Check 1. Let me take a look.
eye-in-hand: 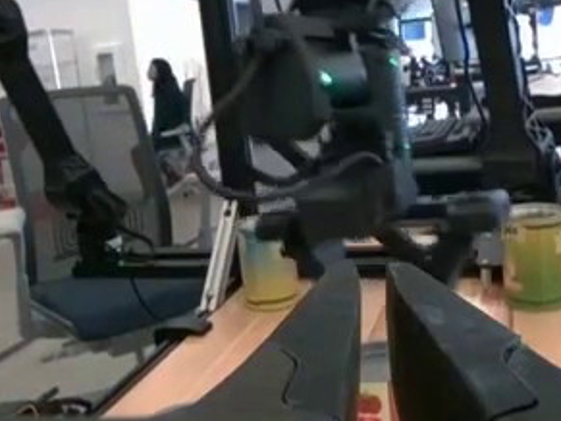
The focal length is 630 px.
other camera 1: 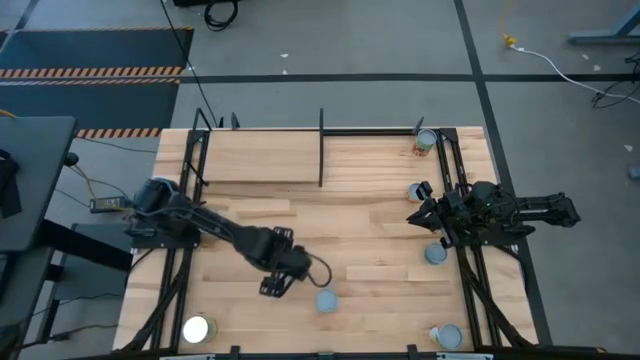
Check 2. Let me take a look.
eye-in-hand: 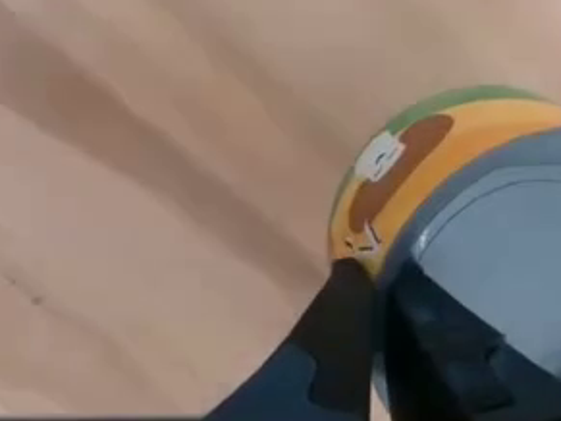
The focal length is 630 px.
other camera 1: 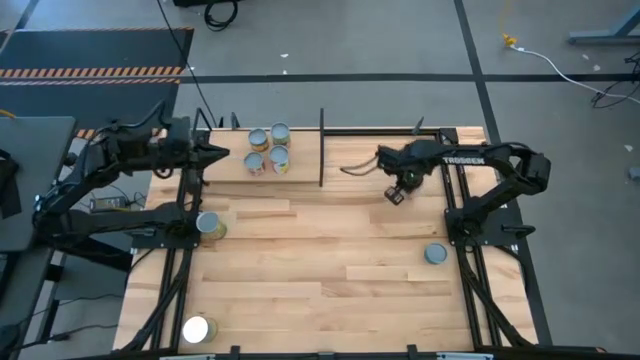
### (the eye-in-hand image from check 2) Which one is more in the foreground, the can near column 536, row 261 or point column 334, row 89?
The can near column 536, row 261

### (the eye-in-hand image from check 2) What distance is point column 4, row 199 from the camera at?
0.164 m

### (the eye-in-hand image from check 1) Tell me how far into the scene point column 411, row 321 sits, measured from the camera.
0.089 m

